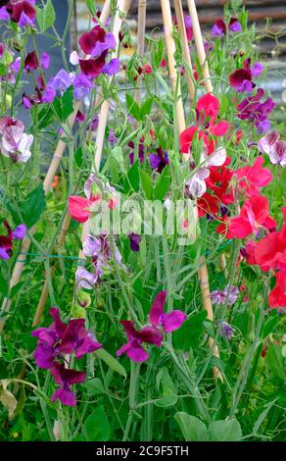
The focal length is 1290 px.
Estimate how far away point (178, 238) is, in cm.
130.2
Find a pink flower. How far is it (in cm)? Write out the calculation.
Location: (251, 219)
Edge pixels: (227, 237), (267, 205)
Apparent size = √((267 − 227)² + (237 − 205)²) = 51 px
Actual size ≈ 5.1 cm
Distance from the camera = focal length × actual size ÷ apparent size = 1290 × 5.1 ÷ 51 = 129.0 cm
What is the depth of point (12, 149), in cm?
143.4
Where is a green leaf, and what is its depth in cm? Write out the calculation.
Location: (29, 207)
Edge pixels: (15, 222), (44, 192)
Apparent size = √((44 − 15)² + (222 − 192)²) = 42 px
Actual size ≈ 4.8 cm
Distance from the camera = focal length × actual size ÷ apparent size = 1290 × 4.8 ÷ 42 = 147.4 cm
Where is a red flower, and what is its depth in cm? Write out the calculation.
Location: (208, 125)
Edge pixels: (186, 153), (216, 98)
Apparent size = √((216 − 186)² + (153 − 98)²) = 63 px
Actual size ≈ 7.1 cm
Distance from the camera = focal length × actual size ÷ apparent size = 1290 × 7.1 ÷ 63 = 145.4 cm
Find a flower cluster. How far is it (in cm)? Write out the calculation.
Location: (61, 352)
Edge pixels: (58, 309), (64, 404)
Apparent size = √((64 − 58)² + (404 − 309)²) = 95 px
Actual size ≈ 9.8 cm
Distance from the camera = focal length × actual size ÷ apparent size = 1290 × 9.8 ÷ 95 = 133.1 cm
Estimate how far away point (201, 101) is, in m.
1.471
